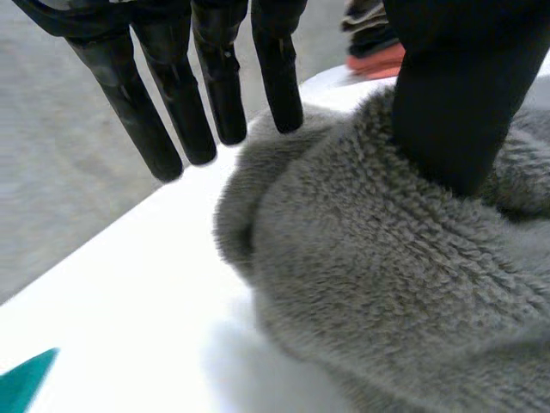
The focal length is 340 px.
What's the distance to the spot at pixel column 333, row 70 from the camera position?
84.2 centimetres
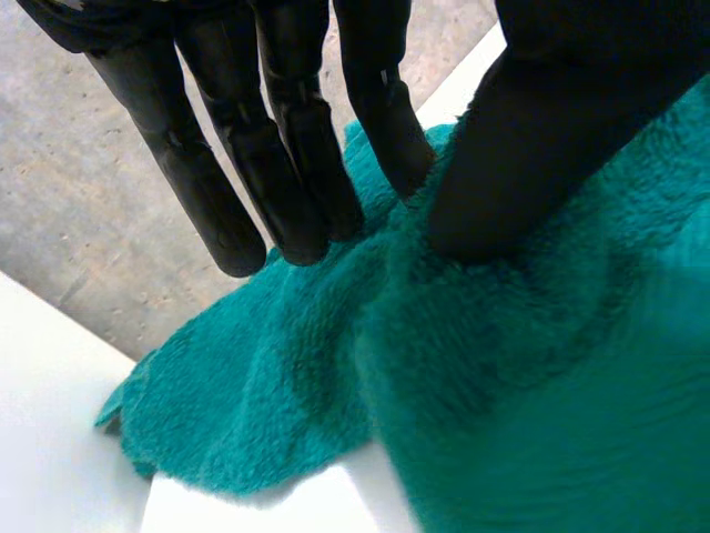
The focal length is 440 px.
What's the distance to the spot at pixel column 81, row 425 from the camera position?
29.4 centimetres
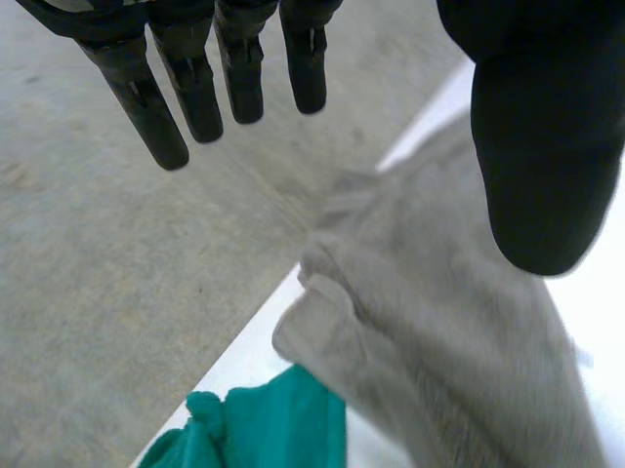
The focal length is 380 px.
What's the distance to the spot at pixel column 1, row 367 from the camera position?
53.4 centimetres
